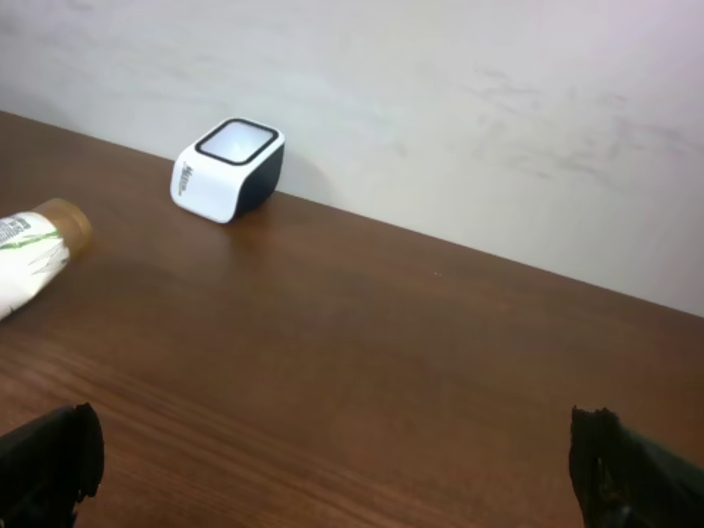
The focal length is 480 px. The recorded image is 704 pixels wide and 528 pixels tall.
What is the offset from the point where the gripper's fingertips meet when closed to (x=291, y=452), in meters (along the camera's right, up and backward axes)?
(-0.031, -0.081, -0.195)

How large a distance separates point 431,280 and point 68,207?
1.163 feet

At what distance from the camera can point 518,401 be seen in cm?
38.2

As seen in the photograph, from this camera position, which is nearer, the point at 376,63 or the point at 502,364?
the point at 502,364

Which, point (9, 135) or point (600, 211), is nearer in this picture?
point (600, 211)

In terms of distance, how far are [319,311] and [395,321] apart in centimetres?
7.1

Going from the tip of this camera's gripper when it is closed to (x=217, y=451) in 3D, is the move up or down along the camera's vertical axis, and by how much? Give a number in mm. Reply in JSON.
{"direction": "down", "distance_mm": 76}

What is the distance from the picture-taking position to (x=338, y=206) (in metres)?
0.64

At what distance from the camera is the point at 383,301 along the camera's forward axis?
18.30 inches

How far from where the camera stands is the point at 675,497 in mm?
69

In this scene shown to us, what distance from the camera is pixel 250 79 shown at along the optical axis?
0.59 metres

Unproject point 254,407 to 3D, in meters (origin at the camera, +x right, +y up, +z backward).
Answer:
(-0.065, -0.095, -0.312)

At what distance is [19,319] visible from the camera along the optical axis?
331 mm

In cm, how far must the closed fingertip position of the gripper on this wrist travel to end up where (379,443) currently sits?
23.3

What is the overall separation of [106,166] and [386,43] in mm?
380

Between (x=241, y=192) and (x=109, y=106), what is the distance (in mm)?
297

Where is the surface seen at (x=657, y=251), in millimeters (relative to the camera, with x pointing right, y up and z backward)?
(353, 15, -570)

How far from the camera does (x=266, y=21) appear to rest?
554mm

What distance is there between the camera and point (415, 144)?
1.895ft

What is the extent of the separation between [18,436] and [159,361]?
0.27 metres

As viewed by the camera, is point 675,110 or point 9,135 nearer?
point 675,110

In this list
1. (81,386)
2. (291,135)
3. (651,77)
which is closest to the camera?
(81,386)

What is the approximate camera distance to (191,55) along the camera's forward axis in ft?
1.94

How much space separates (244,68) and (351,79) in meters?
0.14

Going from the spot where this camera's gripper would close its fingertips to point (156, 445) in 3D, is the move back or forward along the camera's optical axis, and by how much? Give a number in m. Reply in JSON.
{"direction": "forward", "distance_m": 0.176}

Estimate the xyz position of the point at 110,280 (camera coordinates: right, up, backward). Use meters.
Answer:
(-0.207, -0.014, -0.396)

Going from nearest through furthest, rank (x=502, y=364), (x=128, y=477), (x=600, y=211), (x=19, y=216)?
(x=128, y=477)
(x=19, y=216)
(x=502, y=364)
(x=600, y=211)
